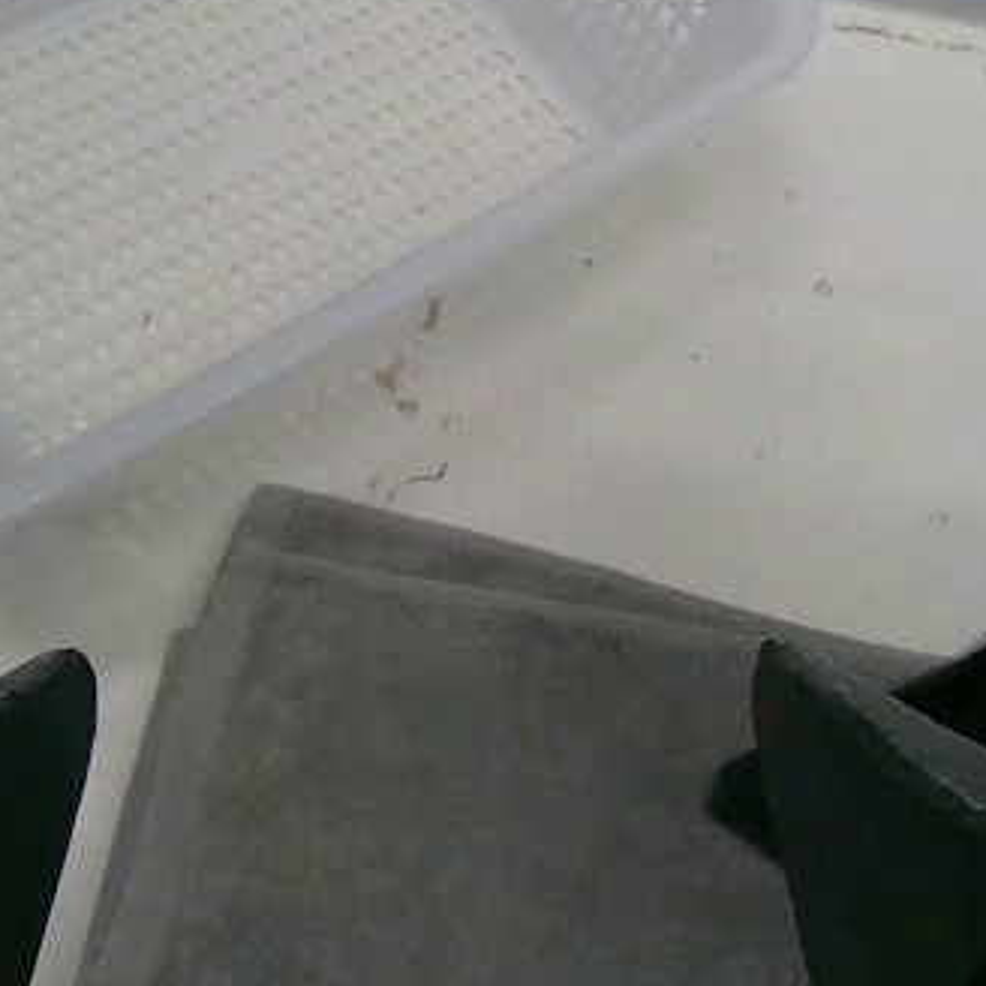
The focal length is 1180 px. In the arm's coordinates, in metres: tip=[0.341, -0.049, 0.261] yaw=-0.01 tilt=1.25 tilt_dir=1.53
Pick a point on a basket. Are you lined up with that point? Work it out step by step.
Basket: at (46, 82)
Spot straight below the gripper: (368, 849)
Error right in the image ≈ -0.140 m
Error up in the image ≈ 0.290 m
Image right, in the arm's axes = (cos(yaw), sin(yaw)) = (cos(-0.01), sin(-0.01)) = (1.000, -0.010)
Image up, in the arm's axes = (-sin(yaw), cos(yaw)) = (0.010, 1.000)
Move = error right × image right + error up × image up = -0.140 × (1.000, -0.010) + 0.290 × (0.010, 1.000) = (-0.137, 0.291) m
New position = tip + move = (0.341, -0.049) + (-0.137, 0.291) = (0.204, 0.242) m
Distance to move = √((-0.137)² + 0.291²) = 0.322 m
Lined up (within 0.02 m)? 0.322 ≥ 0.02, so no
